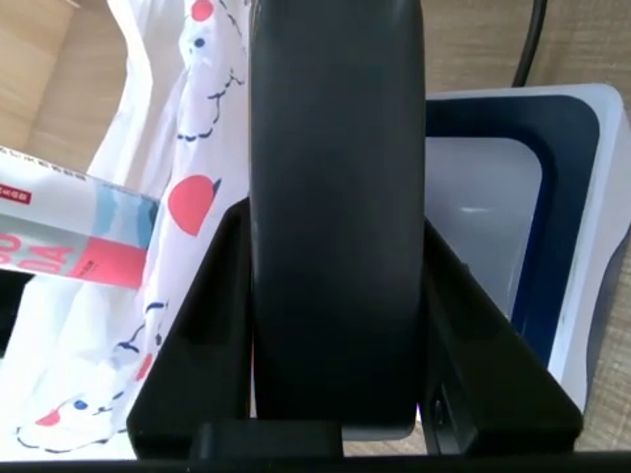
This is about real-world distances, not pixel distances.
The distance separating point (187, 372) and point (19, 385) is roughly 0.23 meters.
Point (100, 405) appears at a camera distance of 0.18 meters.
Between point (100, 405) and point (585, 78), the distance is 0.24 meters.
